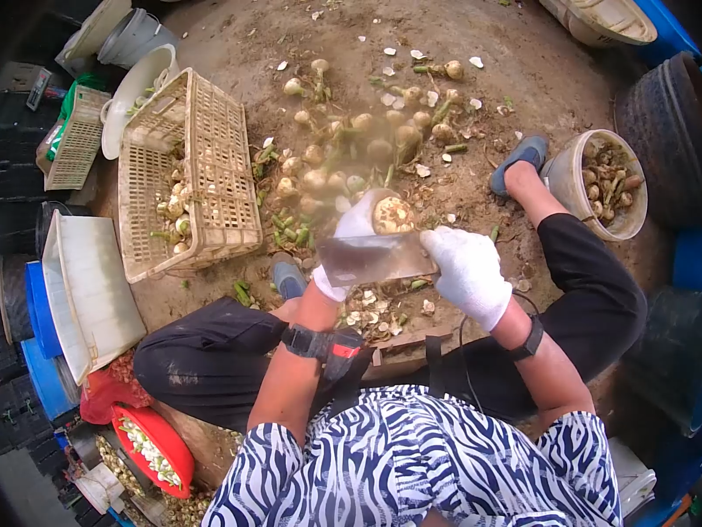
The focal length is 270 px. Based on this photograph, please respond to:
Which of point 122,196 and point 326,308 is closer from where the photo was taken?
point 326,308

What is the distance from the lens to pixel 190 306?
0.849m

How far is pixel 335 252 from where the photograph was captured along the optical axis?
0.923 feet

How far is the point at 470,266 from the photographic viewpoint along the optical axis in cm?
27.1

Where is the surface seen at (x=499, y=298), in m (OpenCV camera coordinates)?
(0.170, 0.038, 0.274)

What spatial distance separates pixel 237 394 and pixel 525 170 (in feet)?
2.440

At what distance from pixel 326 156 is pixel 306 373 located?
55.5 cm

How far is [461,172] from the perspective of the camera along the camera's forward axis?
24.90 inches

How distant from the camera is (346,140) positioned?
2.163ft

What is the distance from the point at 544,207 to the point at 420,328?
43.3 centimetres

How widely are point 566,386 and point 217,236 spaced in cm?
69.9

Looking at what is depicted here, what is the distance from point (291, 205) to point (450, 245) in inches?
21.59

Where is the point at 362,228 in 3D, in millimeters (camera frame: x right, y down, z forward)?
(14, -41, 322)

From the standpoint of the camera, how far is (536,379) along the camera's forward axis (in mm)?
265

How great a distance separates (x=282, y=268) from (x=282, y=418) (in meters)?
0.454

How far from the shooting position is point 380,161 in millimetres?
654

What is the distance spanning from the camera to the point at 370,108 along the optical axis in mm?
655

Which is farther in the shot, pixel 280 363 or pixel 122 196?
pixel 122 196

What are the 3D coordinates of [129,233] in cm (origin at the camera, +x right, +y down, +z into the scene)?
(-63.5, -9.6, 57.9)

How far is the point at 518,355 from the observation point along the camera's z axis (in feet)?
0.926
